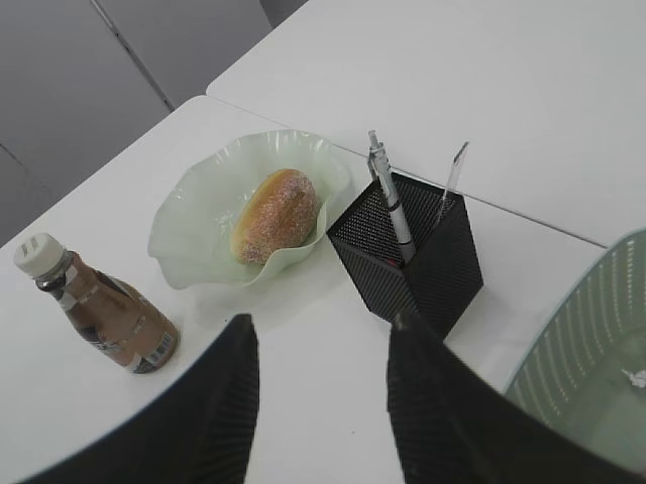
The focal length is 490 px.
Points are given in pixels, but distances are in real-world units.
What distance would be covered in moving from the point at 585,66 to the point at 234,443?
57.3 cm

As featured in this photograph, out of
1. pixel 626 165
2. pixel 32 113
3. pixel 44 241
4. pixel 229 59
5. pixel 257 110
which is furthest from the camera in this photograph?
pixel 229 59

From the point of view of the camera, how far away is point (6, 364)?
558 mm

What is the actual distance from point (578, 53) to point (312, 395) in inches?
18.29

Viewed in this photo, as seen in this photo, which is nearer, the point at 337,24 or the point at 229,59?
the point at 337,24

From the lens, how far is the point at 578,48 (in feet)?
1.835

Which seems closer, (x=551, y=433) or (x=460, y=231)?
(x=551, y=433)

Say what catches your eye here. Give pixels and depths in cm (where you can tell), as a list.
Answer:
- silver pen [389,197]: 37.3 cm
- clear ruler [452,171]

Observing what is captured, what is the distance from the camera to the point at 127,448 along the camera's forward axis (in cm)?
6.7

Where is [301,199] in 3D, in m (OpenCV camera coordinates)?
(-0.024, -0.023, 0.491)

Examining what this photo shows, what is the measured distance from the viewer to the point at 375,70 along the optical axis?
0.686m

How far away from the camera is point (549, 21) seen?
61.4 cm

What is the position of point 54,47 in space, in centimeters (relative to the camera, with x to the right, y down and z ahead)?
(-63.3, -40.7, 116.5)

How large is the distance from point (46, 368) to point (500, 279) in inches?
18.41

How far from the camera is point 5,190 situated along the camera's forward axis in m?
1.218

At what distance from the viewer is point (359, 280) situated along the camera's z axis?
386mm

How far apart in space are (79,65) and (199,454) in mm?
1347

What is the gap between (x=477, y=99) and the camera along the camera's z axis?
1.856 ft
